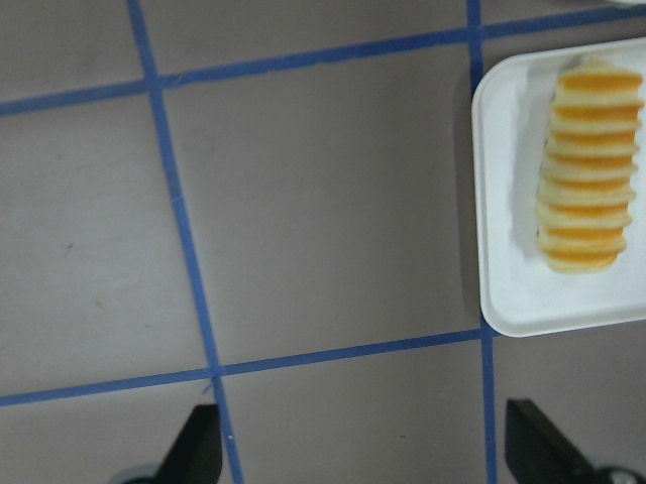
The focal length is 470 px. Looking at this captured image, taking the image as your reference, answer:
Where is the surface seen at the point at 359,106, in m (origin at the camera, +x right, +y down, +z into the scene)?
(0.026, -0.103, 0.350)

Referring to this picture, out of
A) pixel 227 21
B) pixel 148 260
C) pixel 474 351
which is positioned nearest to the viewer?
pixel 227 21

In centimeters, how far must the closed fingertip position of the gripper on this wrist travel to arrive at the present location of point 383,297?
23.8

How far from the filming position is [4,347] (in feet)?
1.307

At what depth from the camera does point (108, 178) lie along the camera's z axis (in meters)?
0.361

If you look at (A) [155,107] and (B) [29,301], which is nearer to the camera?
(A) [155,107]

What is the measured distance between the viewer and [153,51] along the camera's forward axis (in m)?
0.336

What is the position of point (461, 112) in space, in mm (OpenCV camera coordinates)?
(103, -99, 352)

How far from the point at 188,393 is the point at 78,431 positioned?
11.0cm

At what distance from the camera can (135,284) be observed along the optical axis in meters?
0.387

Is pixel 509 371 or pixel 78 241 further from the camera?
pixel 509 371

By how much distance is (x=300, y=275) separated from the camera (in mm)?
388

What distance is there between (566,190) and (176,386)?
359 mm

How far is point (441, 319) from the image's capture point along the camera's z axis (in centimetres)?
40.2

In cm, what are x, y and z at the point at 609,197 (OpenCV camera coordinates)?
(20.7, -3.4, 34.0)

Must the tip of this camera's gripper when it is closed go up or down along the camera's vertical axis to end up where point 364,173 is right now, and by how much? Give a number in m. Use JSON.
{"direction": "up", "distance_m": 0.112}

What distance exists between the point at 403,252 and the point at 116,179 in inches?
9.17

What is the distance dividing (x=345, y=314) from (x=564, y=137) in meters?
0.217

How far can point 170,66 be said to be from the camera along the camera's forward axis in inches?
13.33

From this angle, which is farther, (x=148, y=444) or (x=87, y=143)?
(x=148, y=444)

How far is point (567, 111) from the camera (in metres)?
0.338

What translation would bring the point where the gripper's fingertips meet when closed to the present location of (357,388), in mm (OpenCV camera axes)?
(18, 72, 259)

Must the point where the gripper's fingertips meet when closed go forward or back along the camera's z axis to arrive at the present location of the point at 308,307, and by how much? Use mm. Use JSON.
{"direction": "forward", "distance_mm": 236}

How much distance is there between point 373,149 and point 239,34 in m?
0.127

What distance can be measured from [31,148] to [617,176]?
43.4 cm

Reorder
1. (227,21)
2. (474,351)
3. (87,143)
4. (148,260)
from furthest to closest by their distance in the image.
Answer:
(474,351) → (148,260) → (87,143) → (227,21)

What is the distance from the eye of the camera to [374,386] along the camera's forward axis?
16.53 inches
